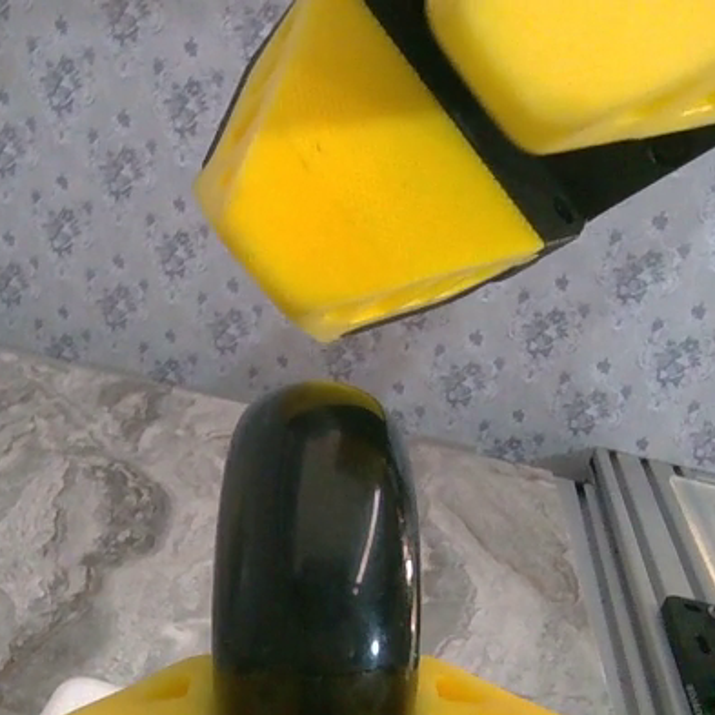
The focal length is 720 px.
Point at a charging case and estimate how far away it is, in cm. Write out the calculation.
Position in the image: (319, 583)
Edge pixels: (213, 604), (419, 604)
Size in pixels = 419 − 213 = 206 px
Actual size ≈ 2.0 cm
Distance from the camera = focal length × actual size ÷ size in pixels = 720 × 2.0 ÷ 206 = 7.0 cm
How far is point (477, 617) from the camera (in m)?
0.443
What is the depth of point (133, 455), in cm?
54.1
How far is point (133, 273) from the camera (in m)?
0.690
